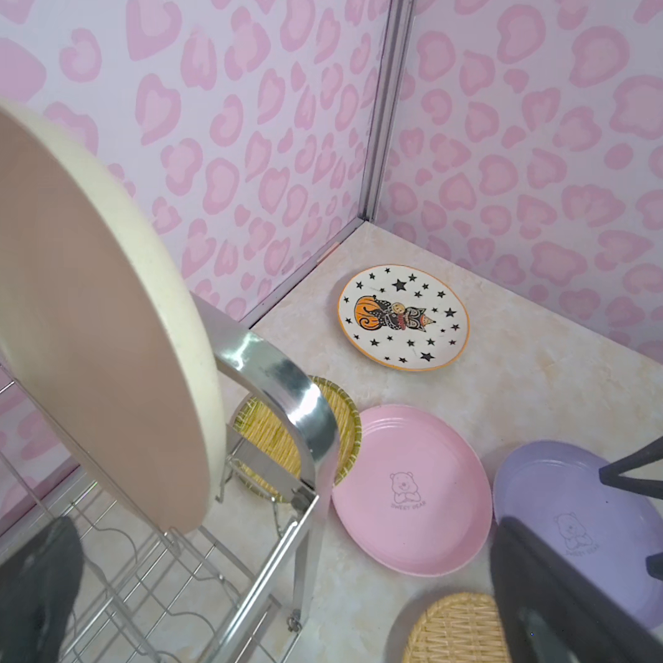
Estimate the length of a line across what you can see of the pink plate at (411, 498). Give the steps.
Physical span ~ 19.2 cm
Opposite edges: (390, 568), (443, 421)
Span in the image = sqrt((443 - 390)**2 + (568 - 421)**2) = 156 px
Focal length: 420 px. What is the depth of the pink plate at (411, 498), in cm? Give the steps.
Depth = focal length * physical span / span in the image = 420 * 19.2 / 156 = 51.7 cm
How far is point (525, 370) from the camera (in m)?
0.663
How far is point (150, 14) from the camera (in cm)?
39.3
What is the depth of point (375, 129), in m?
0.818
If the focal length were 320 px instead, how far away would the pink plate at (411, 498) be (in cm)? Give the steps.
Depth = focal length * physical span / span in the image = 320 * 19.2 / 156 = 39.4 cm
